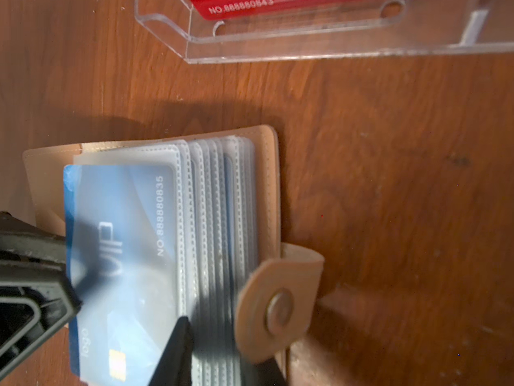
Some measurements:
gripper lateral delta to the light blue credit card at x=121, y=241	Left: 3.9 centimeters
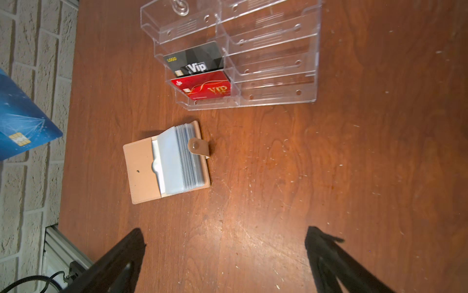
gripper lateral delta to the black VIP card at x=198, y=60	Left: 3.7 centimeters
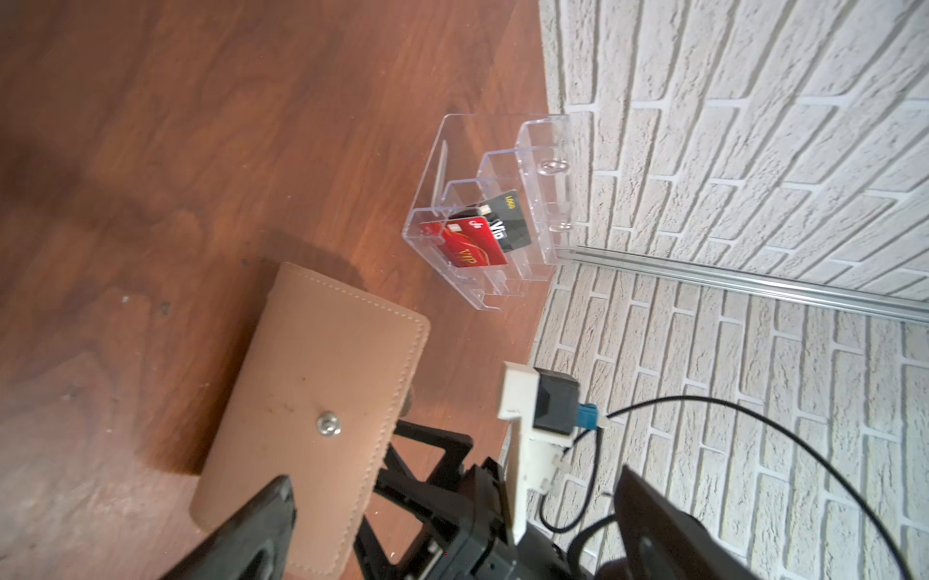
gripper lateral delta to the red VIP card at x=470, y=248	Right: 1.3 centimeters
